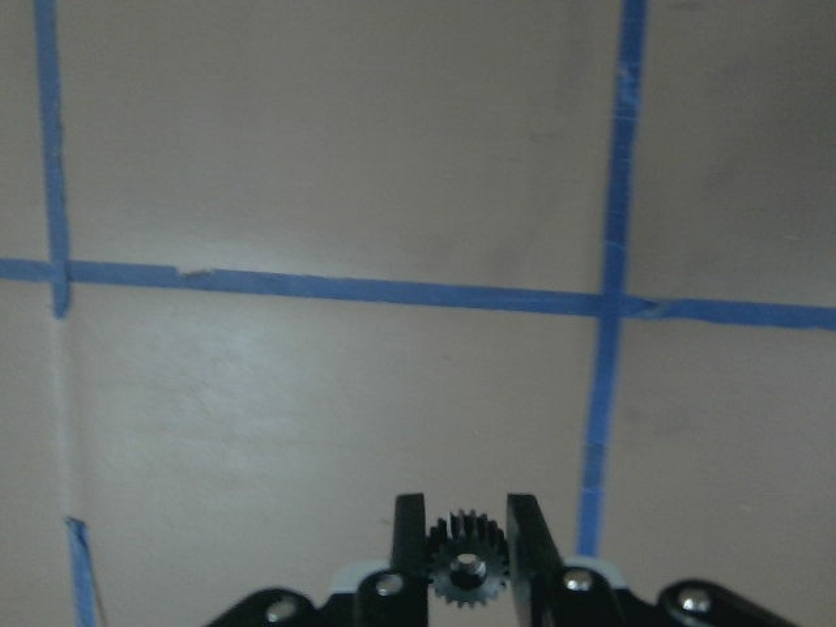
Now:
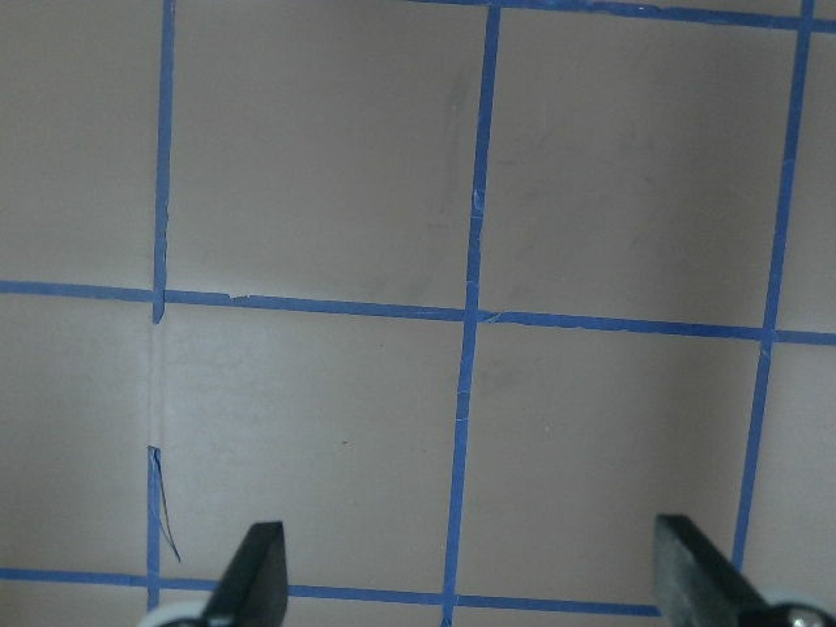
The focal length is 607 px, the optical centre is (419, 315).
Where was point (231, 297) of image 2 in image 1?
[182, 272]
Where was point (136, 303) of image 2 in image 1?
[24, 283]
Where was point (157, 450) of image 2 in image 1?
[81, 524]
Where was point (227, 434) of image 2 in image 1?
[189, 502]
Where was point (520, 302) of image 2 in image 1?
[706, 280]
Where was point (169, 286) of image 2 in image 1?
[75, 255]
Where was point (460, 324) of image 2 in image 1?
[591, 321]
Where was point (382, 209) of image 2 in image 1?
[446, 106]
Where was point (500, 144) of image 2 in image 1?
out of view
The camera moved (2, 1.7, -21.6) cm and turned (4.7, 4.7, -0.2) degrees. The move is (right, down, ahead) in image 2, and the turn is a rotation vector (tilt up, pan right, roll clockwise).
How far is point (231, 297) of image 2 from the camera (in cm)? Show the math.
In image 1: (182, 272)
Lens distortion: small
Corrected for the turn = (182, 272) rotated by (-4.7, -4.7, 0.2) degrees = (123, 320)
Disparity in x = 123 − 231 = -108 px
Pixels from centre = 123 − 419 = -296 px
Depth = (focal length × move right − pixels from centre × move ahead) ÷ disparity = (607 × 2 − (-296) × (-21.6)) ÷ (-108) = (1214 − 6393.6) ÷ (-108) = -5179.6 ÷ (-108) = 48.0 cm
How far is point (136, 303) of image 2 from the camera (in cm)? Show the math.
In image 1: (24, 283)
Lens distortion: small
Corrected for the turn = (24, 283) rotated by (-4.7, -4.7, 0.2) degrees = (-51, 331)
Disparity in x = -51 − 136 = -187 px
Pixels from centre = -51 − 419 = -470 px
Depth = (focal length × move right − pixels from centre × move ahead) ÷ disparity = (607 × 2 − (-470) × (-21.6)) ÷ (-187) = (1214 − 10152) ÷ (-187) = -8938 ÷ (-187) = 47.8 cm
